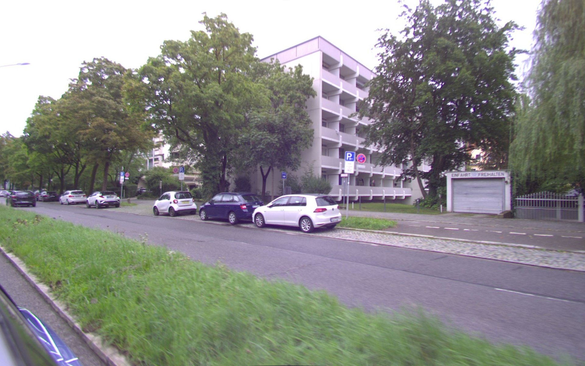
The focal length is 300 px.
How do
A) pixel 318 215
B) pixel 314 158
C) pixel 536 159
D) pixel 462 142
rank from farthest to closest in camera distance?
pixel 314 158, pixel 462 142, pixel 536 159, pixel 318 215

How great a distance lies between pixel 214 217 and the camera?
15487 millimetres

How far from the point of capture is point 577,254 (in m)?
7.64

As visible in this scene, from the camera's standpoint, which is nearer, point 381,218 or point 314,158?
point 381,218

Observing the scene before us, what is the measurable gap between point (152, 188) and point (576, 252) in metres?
43.6

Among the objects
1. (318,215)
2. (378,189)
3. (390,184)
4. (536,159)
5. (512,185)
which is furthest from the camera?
(390,184)

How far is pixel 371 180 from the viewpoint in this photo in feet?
127

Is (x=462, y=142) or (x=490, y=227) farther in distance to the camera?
(x=462, y=142)

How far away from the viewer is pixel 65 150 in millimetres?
43113

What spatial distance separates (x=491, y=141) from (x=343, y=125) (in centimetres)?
1482

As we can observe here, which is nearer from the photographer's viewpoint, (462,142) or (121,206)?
(462,142)

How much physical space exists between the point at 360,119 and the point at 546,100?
69.9 ft

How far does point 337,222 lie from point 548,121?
959 cm

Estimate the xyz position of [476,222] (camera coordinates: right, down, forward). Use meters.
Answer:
(8.28, 1.73, 13.36)

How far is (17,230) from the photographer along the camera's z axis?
27.1 ft

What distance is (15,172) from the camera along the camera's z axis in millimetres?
62103

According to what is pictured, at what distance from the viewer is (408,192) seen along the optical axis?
44454 millimetres

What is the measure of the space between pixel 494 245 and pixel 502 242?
569 mm

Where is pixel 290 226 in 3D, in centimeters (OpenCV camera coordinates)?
(12, 174, 1213)

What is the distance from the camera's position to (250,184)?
35.9 m

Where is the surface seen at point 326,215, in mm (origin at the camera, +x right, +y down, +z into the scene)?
(1431, 1219, 11383)

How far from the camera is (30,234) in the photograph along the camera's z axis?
712 centimetres

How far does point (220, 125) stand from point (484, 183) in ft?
56.6
